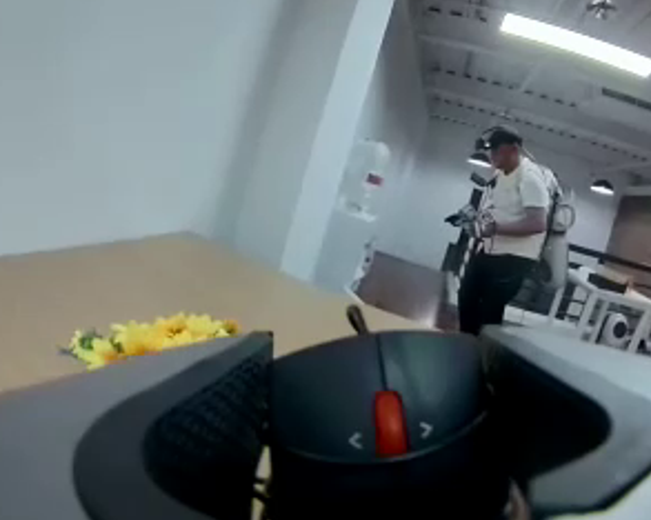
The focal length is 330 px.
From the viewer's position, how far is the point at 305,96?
4.096 ft

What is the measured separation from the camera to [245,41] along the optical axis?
3.209 feet

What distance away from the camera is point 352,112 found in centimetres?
150.8

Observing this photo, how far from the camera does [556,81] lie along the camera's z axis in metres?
2.977

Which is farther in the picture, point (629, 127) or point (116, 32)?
point (629, 127)

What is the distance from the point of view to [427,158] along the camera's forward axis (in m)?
4.476

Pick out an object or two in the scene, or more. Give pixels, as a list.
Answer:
- computer mouse (381, 498)

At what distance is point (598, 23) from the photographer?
180.7cm

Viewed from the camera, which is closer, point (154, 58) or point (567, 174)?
point (154, 58)

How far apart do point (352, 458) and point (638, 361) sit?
81 millimetres

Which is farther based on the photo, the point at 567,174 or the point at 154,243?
the point at 567,174

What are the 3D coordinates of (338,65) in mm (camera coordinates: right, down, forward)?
(42, -778, 1201)

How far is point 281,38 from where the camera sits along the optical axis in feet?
3.782

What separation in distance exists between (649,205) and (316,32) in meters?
5.748

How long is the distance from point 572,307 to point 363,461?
13.089 feet

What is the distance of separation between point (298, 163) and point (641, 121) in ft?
14.379

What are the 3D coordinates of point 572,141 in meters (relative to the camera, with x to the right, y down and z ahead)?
(3.724, -1.631, 4.054)

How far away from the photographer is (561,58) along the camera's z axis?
7.967 feet
